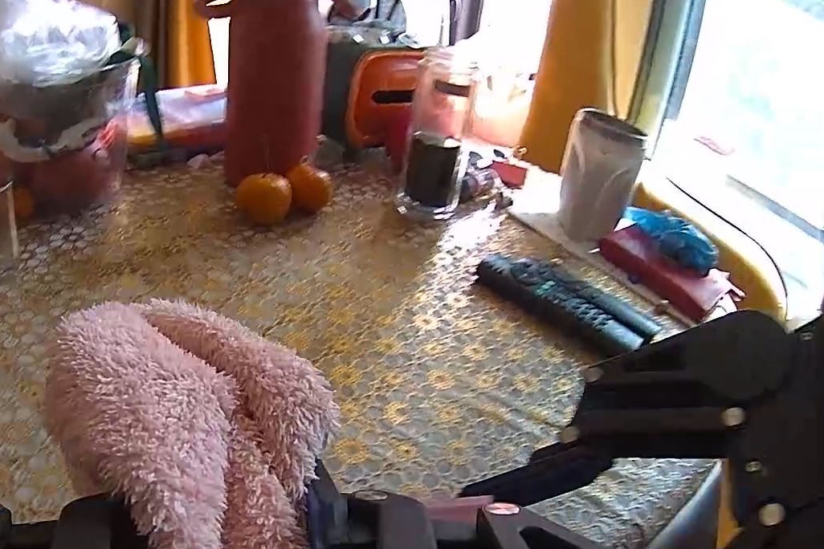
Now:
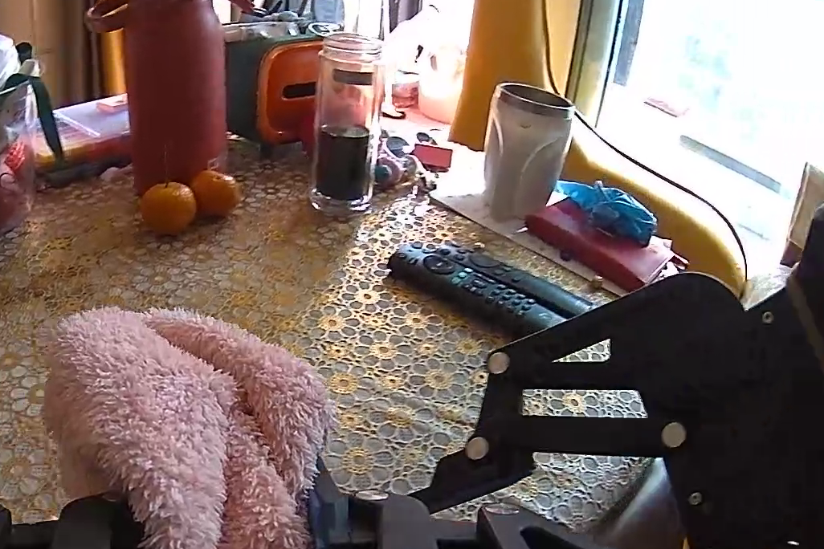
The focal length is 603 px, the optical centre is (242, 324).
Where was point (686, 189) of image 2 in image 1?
[736, 226]
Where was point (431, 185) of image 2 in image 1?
[508, 200]
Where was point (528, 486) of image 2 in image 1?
[608, 488]
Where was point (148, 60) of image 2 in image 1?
[252, 52]
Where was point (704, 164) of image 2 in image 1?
[750, 205]
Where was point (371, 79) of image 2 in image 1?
[467, 92]
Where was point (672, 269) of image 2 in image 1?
[729, 300]
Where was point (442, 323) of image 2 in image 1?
[527, 331]
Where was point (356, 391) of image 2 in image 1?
[453, 387]
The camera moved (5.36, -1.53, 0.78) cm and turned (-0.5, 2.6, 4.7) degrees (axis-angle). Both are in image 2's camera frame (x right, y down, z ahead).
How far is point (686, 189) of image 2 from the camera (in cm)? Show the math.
Match in image 1: (736, 226)
Lens distortion: too large to triangulate
Depth by eye ≈ 86.0 cm
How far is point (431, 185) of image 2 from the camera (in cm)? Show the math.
Match in image 1: (508, 200)
Lens distortion: too large to triangulate
Depth by eye ≈ 64.3 cm
